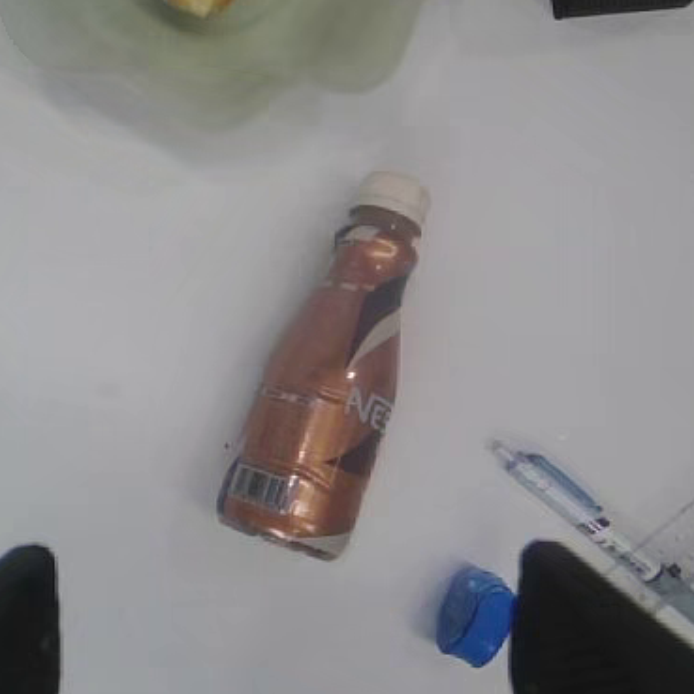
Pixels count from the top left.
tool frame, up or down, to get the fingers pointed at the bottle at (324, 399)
down
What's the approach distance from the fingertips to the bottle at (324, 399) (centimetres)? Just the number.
23.5
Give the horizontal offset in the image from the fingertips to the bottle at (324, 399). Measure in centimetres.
right: 1.7
